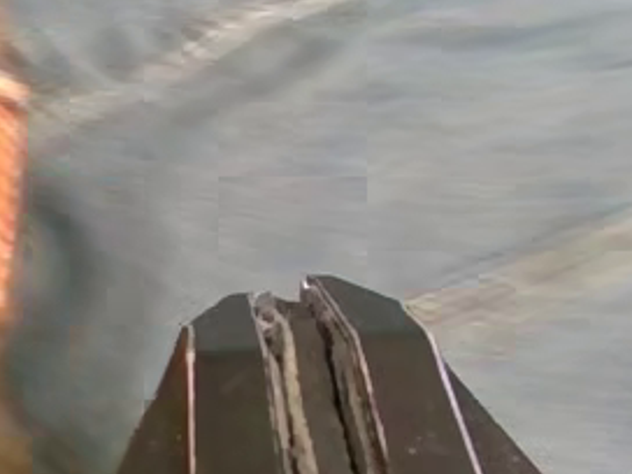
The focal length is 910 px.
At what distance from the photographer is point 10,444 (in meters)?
0.137

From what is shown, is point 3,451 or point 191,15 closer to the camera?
point 3,451

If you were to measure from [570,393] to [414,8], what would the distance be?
9.2cm

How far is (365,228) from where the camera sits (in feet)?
0.624

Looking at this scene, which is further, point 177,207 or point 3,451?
point 177,207

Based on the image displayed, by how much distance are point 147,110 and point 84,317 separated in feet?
0.151

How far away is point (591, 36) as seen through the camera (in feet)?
0.749

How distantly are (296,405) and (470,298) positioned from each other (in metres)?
0.125

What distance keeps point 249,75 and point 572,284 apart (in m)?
0.082

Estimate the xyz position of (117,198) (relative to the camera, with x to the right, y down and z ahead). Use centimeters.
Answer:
(-3.8, -0.7, 17.3)

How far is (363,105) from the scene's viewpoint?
20.0 cm

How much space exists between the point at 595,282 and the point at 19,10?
0.439 ft

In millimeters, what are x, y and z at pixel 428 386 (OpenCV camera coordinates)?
(9, 12, 73)

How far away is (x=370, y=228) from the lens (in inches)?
7.50

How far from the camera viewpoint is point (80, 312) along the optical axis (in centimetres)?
16.1

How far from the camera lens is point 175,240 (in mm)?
175

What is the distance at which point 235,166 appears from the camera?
0.607ft

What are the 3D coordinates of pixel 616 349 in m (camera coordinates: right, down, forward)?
(0.063, 0.024, 0.199)

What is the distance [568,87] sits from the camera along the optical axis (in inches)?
8.67

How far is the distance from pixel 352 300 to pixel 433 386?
0.046ft
